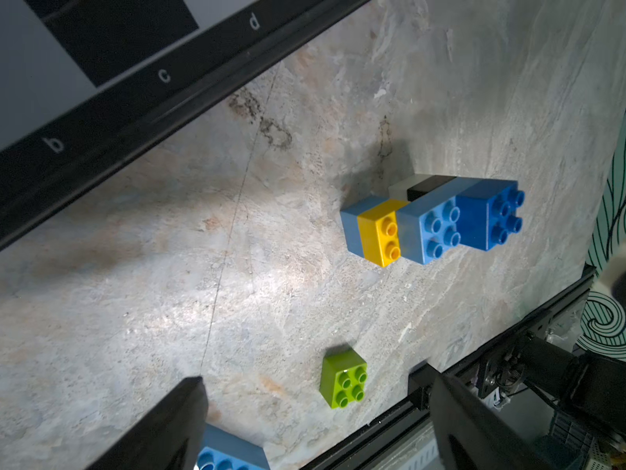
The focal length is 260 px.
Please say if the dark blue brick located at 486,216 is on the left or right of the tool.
Right, that's it.
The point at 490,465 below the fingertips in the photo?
Yes.
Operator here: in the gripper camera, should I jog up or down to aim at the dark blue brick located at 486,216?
Up.
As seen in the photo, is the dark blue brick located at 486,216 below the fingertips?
No.
